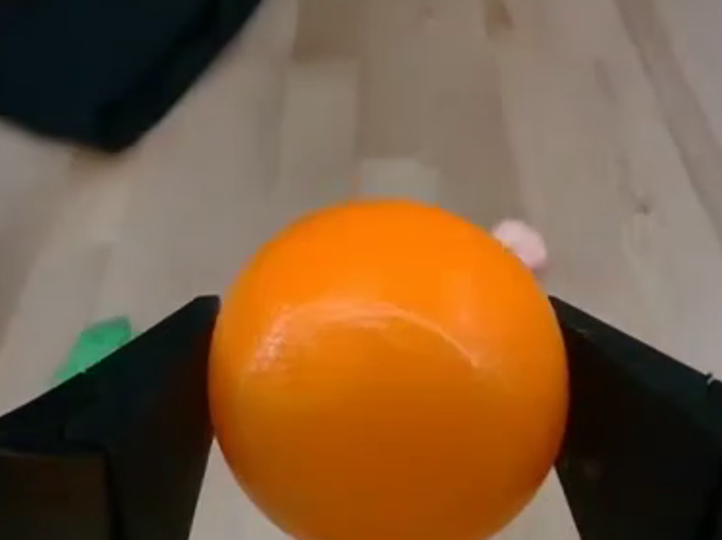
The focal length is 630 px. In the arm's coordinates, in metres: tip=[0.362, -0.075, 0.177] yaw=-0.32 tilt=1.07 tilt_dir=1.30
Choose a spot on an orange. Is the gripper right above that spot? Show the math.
Orange: pixel (390, 390)
Spot straight below the gripper: (380, 331)
Error right in the picture ≈ 0.001 m
Error up in the picture ≈ -0.024 m
Picture right, in the arm's axes = (cos(yaw), sin(yaw)) = (cos(-0.32), sin(-0.32)) = (0.949, -0.315)
Picture up, in the arm's axes = (-sin(yaw), cos(yaw)) = (0.315, 0.949)
Move = error right × picture right + error up × picture up = 0.001 × (0.949, -0.315) + (-0.024) × (0.315, 0.949) = (-0.007, -0.023) m
Goal = tip + move = (0.362, -0.075) + (-0.007, -0.023) = (0.355, -0.098) m
Length of the move = √((-0.007)² + (-0.023)²) = 0.024 m
Lined up (within 0.02 m)? 0.024 ≥ 0.02, so no
